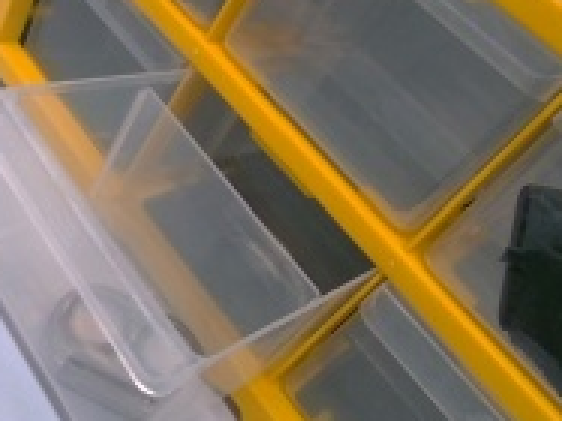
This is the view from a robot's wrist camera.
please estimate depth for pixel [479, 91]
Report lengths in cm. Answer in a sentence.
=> Pixel [479, 91] sits about 22.5 centimetres away.
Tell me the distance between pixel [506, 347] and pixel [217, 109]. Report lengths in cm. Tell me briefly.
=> Estimated: 14.6 centimetres.
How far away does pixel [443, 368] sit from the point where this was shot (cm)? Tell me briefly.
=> Maybe 24.5 centimetres.
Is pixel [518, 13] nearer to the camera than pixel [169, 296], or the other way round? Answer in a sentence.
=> Pixel [518, 13] is the nearer one.
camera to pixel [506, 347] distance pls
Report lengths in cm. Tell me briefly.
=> Approximately 24.0 centimetres.
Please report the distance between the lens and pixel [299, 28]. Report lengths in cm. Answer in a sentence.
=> Its depth is about 25.9 centimetres.
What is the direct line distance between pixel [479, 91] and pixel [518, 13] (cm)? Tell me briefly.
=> Around 2.8 centimetres.
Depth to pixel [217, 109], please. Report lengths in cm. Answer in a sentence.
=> The camera is 28.6 centimetres from pixel [217, 109].
